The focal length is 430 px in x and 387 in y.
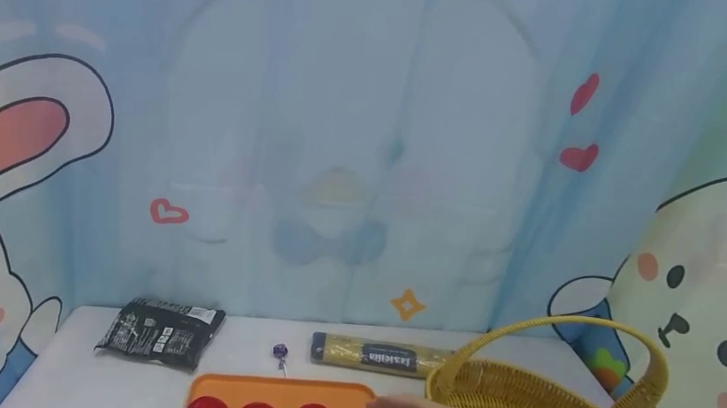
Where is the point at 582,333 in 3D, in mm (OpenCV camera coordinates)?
(440, 301, 981)

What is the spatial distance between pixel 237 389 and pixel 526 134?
24.24 inches

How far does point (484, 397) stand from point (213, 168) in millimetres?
614

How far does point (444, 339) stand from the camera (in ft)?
2.871

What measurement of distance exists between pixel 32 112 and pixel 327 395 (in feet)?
2.153

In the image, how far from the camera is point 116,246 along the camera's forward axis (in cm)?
73.1

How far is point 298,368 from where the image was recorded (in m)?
0.736

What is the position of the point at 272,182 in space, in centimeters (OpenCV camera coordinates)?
(-15.3, -4.0, 72.5)

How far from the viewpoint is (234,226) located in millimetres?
757

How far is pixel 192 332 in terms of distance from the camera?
2.368ft

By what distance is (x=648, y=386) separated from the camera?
23.61 inches

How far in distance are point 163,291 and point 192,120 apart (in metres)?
0.379

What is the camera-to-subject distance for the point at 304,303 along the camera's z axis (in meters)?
0.858

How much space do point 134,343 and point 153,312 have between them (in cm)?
7.7

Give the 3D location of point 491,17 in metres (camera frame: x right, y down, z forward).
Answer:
(0.154, -0.259, 0.631)

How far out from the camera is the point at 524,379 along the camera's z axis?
730 mm

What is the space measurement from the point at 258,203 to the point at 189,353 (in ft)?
1.033

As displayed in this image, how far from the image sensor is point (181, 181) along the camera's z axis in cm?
69.9
